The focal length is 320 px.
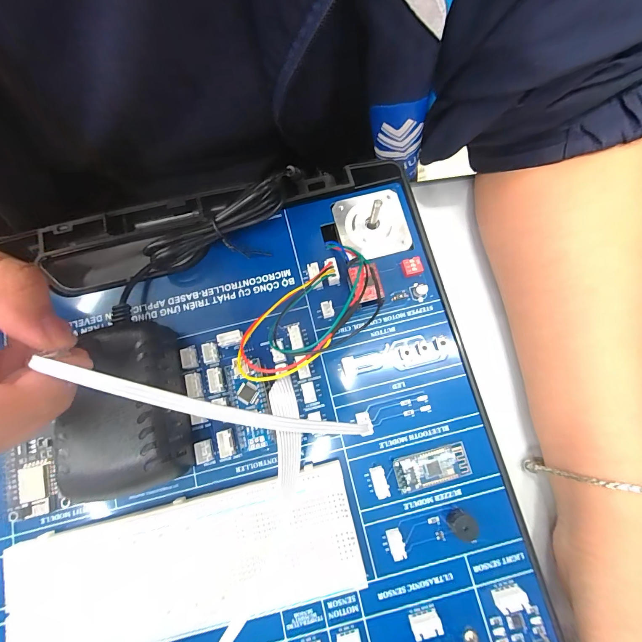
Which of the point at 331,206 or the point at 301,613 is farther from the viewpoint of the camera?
the point at 331,206

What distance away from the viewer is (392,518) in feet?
0.534

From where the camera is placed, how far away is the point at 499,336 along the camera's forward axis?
0.222m

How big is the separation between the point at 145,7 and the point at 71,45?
4.0cm

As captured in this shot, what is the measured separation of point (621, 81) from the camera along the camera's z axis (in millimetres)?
157

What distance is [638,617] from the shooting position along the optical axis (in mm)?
133

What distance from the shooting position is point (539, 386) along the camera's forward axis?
0.187 meters

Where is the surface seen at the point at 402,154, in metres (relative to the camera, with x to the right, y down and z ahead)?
(0.055, -0.112, 0.218)

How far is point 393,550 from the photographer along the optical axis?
15.6cm

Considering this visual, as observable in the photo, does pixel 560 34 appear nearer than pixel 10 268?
No

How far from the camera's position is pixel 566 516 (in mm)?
172

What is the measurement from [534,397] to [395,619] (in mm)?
138

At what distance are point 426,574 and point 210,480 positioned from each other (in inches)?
4.59

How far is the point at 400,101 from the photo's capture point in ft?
0.595

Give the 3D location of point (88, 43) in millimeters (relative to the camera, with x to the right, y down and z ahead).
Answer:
(-114, -135, 158)

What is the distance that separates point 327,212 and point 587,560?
22.3cm

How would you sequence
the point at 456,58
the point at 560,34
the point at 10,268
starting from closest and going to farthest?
the point at 10,268 → the point at 560,34 → the point at 456,58

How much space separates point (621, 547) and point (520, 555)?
0.041 meters

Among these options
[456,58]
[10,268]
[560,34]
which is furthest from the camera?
[456,58]

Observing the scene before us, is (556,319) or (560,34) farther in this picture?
(556,319)

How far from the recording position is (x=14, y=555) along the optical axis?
0.154 metres

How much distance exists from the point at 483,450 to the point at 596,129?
6.93 inches

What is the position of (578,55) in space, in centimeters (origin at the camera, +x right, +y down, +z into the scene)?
(11.4, -11.7, 14.3)
